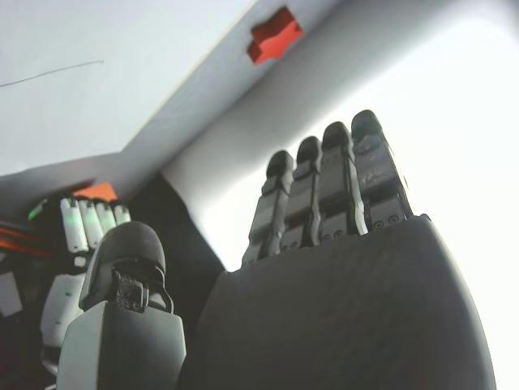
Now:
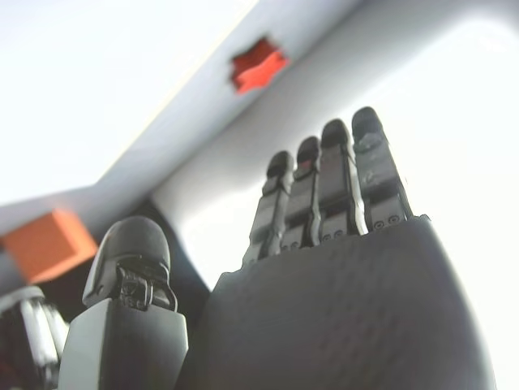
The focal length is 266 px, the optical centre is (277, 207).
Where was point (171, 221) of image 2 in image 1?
[183, 197]
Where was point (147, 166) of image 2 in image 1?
[165, 138]
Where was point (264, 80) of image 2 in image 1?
[281, 51]
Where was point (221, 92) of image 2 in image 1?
[240, 61]
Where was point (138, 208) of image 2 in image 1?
[149, 183]
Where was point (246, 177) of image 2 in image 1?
[258, 150]
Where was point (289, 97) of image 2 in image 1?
[301, 70]
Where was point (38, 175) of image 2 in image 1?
[75, 137]
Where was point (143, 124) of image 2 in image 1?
[170, 91]
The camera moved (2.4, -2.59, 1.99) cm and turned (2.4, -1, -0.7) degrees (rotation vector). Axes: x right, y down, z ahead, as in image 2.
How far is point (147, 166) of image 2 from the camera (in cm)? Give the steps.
Same point in image 1: (165, 138)
Lens distortion: small
Without the rotation = (165, 138) rotated by (-2.4, 1, 0.7) degrees = (172, 149)
Parallax in x = 172 - 147 = 25 px
Pixels from centre = 172 - 277 = -105 px
Depth = (focal length · move right - pixels from centre · move ahead) / parallax = (266 · 2.4 - (-105) · 1.99) / 25 = (638.4 - (-208.95)) / 25 = 847.35 / 25 = 33.9 cm
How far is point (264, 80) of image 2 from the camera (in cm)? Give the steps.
Same point in image 1: (281, 51)
Lens distortion: small
Without the rotation = (281, 51) rotated by (-2.4, 1, 0.7) degrees = (287, 66)
Parallax in x = 287 - 264 = 23 px
Pixels from centre = 287 - 277 = 10 px
Depth = (focal length · move right - pixels from centre · move ahead) / parallax = (266 · 2.4 - 10 · 1.99) / 23 = (638.4 - 19.9) / 23 = 618.5 / 23 = 26.9 cm
